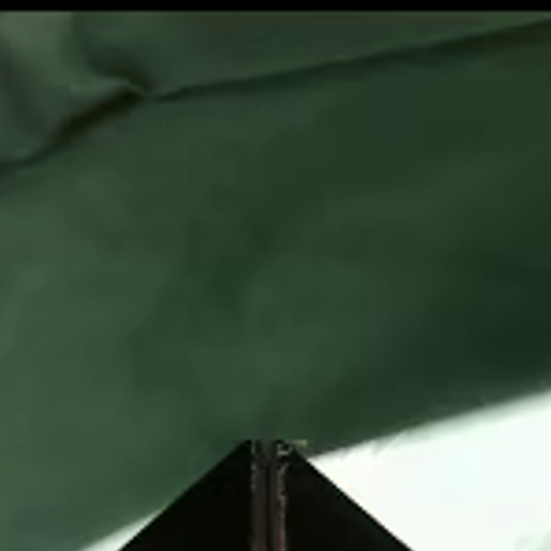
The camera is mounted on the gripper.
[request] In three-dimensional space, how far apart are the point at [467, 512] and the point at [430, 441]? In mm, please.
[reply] Roughly 44 millimeters
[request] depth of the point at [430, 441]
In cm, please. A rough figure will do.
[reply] Roughly 37 centimeters
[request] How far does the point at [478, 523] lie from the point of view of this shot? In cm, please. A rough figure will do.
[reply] Roughly 39 centimeters
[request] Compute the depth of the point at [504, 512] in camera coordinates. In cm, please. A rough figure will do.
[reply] Roughly 40 centimeters
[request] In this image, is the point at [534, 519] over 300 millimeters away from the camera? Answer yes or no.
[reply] Yes
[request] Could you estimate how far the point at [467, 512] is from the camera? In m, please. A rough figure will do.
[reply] Roughly 0.39 meters
